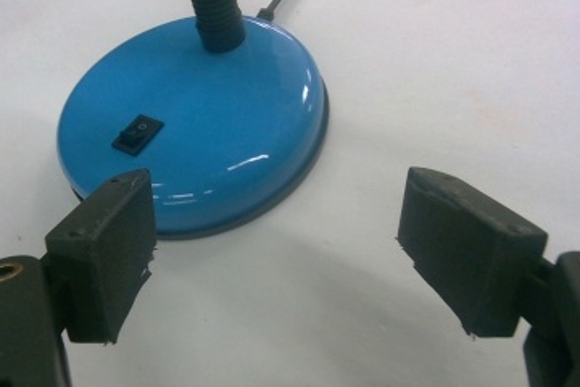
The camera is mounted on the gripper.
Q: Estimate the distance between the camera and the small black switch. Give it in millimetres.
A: 160
